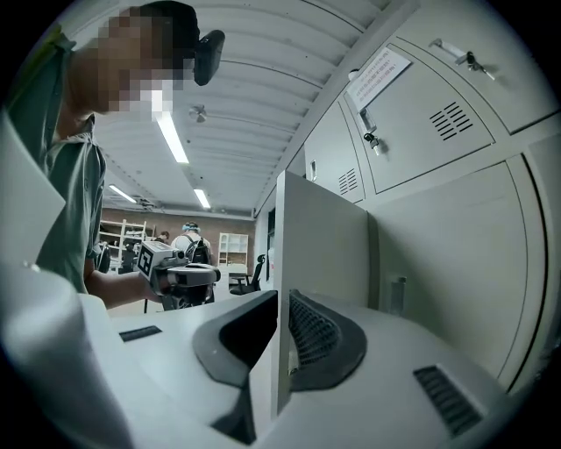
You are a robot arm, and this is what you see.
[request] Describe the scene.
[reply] A fisheye view shows a room with a white corrugated ceiling and strip lights, with pale metal lockers on the right. On the left, a person in a green shirt and dark cap holds a device with a black-and-white square marker on it. Other people, shelves and a chair are visible in the background.
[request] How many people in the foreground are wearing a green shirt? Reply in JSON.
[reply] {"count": 1}
[request] which one closer to camera, the door @ (320,238) or the surface at (207,174)? Reply in plain English.
[reply] The door @ (320,238) is nearer the lens.
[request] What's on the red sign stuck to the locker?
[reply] The sign is white, with red text.
